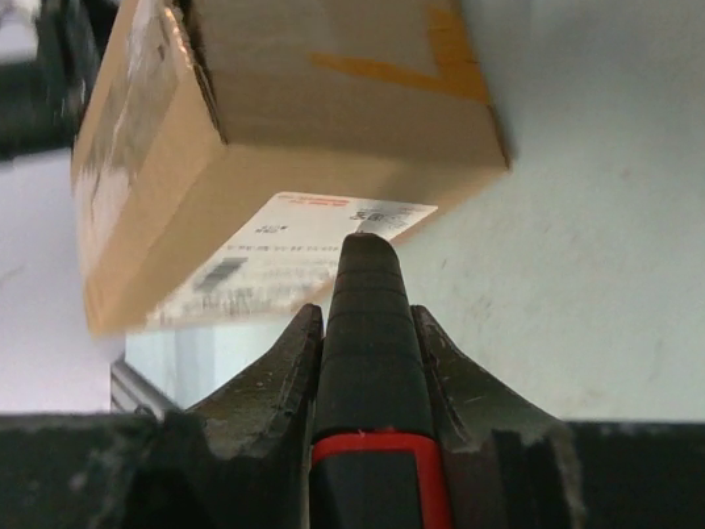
**Question:** Tell me which of the surface at [278, 404] and the surface at [582, 195] sits nearer to the lens.
**Answer:** The surface at [278, 404]

**Question:** The surface at [441, 488] is how far from the camera? No need to be exact.
**Answer:** Around 8cm

**Question:** distance the surface at [480, 395] and the surface at [154, 126]
No need to be exact.
**Answer:** Around 14cm

**Question:** which one closer to camera, the surface at [132, 249] or the surface at [154, 126]?
**Answer:** The surface at [154, 126]

